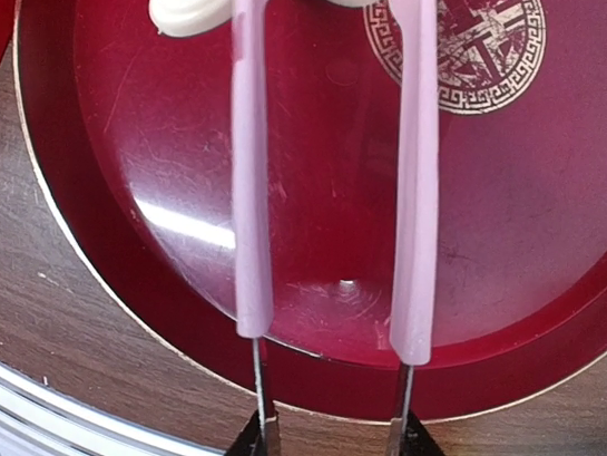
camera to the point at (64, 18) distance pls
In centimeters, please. 10.3 cm.
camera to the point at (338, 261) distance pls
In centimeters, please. 13.6 cm.
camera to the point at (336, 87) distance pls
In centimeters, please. 11.8 cm.
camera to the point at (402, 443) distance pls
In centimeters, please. 7.5 cm.
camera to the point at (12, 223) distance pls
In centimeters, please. 13.7 cm.
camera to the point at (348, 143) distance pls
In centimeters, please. 12.4 cm.
